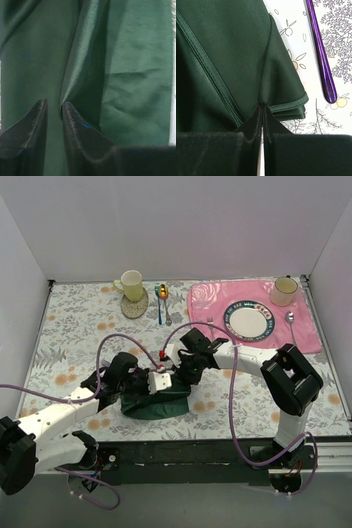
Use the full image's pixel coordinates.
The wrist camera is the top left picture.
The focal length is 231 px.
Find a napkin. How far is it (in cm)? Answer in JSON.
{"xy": [132, 53], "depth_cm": 19.7}
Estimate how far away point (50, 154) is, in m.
0.210
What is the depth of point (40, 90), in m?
0.212
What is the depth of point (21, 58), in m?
0.214
